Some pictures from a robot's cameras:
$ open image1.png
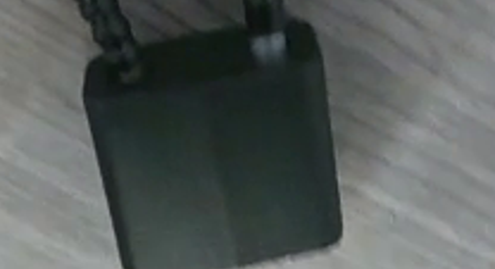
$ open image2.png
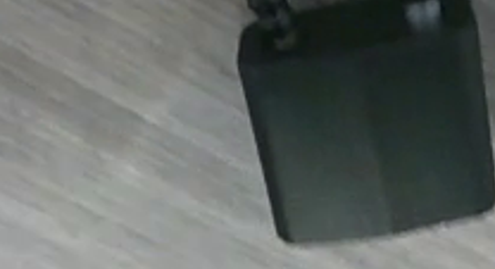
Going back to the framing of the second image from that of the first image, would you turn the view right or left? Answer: left
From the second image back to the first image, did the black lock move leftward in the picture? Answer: yes
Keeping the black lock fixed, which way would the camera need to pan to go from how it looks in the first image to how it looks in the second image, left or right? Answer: left
